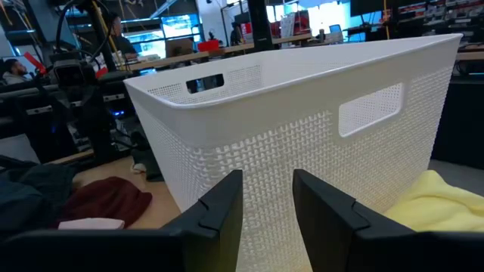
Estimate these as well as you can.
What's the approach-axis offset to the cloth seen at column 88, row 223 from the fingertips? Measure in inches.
About 8.4 in
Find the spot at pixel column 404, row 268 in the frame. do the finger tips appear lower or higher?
Higher
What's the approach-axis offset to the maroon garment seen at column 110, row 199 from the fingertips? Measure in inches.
About 11.1 in
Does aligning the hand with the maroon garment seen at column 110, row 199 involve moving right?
No
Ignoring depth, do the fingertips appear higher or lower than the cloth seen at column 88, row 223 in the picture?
Higher
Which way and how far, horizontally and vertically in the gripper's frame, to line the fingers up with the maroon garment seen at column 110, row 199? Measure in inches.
10.2 in left and 8.2 in down
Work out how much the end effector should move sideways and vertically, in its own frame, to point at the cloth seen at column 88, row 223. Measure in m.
0.256 m left and 0.203 m down
